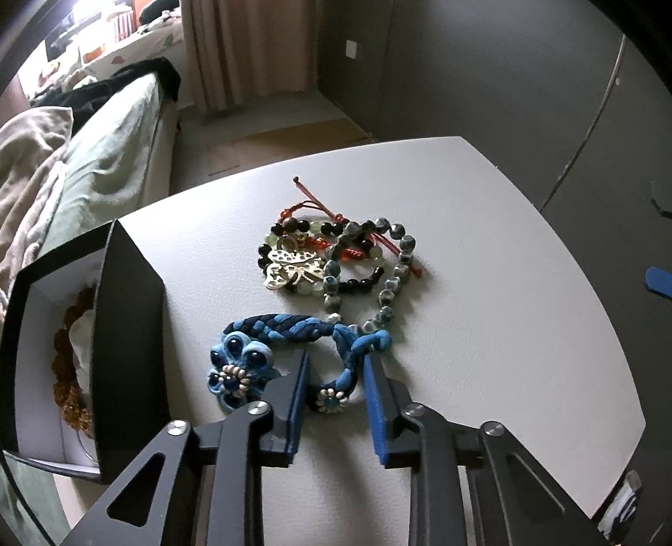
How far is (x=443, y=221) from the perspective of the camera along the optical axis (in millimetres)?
176

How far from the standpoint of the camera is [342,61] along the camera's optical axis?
965mm

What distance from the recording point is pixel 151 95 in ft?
1.845

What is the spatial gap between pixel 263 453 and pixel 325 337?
0.073 meters

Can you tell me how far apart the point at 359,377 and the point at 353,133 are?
45.01 inches

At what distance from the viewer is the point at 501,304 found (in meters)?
0.143

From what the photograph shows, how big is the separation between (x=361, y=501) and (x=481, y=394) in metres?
0.080

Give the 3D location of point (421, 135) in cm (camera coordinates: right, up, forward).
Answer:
(27.4, 44.8, 75.5)

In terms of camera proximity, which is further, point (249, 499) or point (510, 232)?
point (510, 232)

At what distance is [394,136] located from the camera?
0.890 meters

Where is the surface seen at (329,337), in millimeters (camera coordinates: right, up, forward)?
(-3, -32, 130)

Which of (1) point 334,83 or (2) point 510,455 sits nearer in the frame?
(2) point 510,455

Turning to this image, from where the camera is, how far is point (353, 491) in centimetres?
8.9

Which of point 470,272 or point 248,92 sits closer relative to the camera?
point 470,272

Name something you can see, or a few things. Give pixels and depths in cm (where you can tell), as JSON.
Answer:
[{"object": "blue braided bracelet", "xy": [289, 326]}, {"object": "table", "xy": [485, 335], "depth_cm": 13.2}, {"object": "open black box", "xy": [128, 313], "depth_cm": 9.3}]

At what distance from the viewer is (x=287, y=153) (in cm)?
95.2

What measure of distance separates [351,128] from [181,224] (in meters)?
1.117

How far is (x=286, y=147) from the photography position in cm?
97.5
